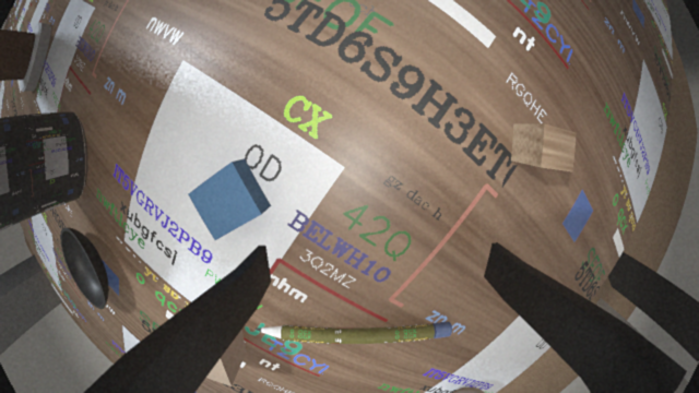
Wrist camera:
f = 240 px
Compute the depth of the block located at (229, 199) in camera coordinates. Tell me briefly. That's 9.5 cm.
How far back from the lens is the pen located at (359, 333)? Tell me briefly. Maybe 11.9 cm.
What's the distance to the bowl located at (95, 264) from the camera position? Tell me briefly. It's 10.5 cm away.
depth of the surface at (270, 127)
Tell me briefly. Looks like 10.0 cm.
Next, the distance between the surface at (270, 127) and the block located at (229, 199). Tell me briefly. Close to 3.6 cm.
Work out how far the pen located at (359, 333) is from the bowl located at (95, 264). Tell me briefly. Looks like 20.4 cm.
How far does the surface at (289, 197) sit from the surface at (367, 166)? Tell me briefly. Best guess: 3.8 cm.
Give me the range from the camera to the surface at (367, 166). Tell me briefly. 10.4 cm or so.
